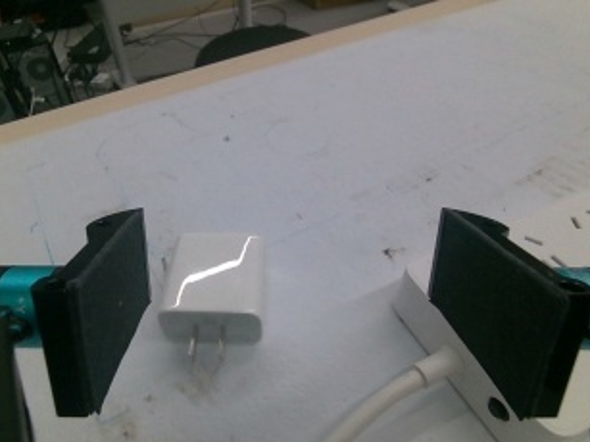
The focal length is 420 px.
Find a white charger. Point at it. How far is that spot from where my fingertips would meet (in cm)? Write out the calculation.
Where the fingertips would meet: pixel (289, 258), depth ≈ 11.4 cm
White charger: pixel (214, 287), depth ≈ 19.2 cm
Ahead = object depth - fingertip depth = 19.2 - 11.4 = 7.8 cm
Right of the fingertips ≈ -2.8 cm
Down from the fingertips ≈ 1.9 cm
Total distance = sqrt(ahead^2 + right^2 + down^2) = sqrt(7.8^2 + (-2.8)^2 + 1.9^2) = 8.5 cm
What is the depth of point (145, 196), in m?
0.283
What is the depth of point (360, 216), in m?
0.259
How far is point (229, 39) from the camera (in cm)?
101.8
